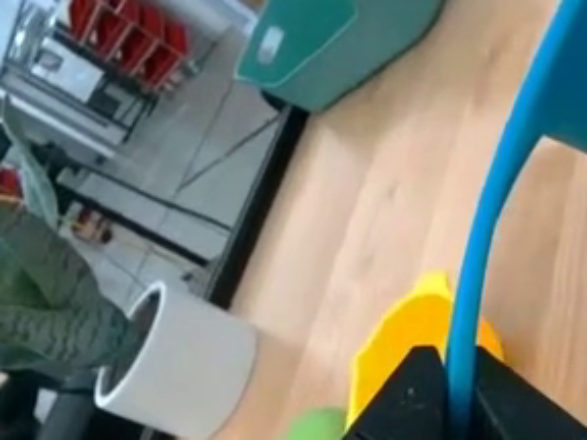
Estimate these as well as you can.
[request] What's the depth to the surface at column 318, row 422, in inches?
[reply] 11.7
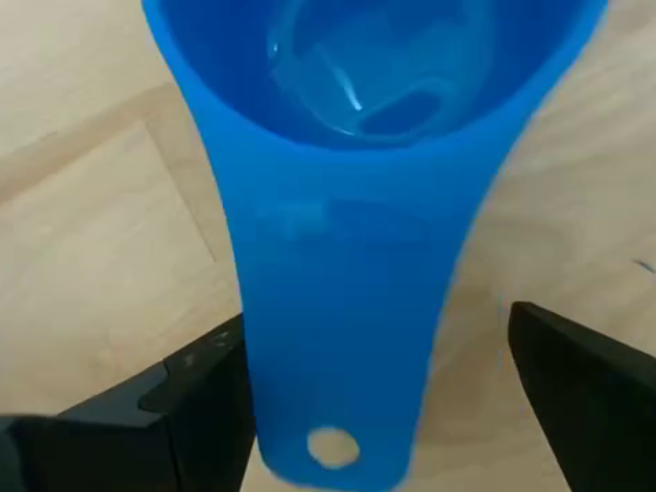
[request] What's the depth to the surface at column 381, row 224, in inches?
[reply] 2.9
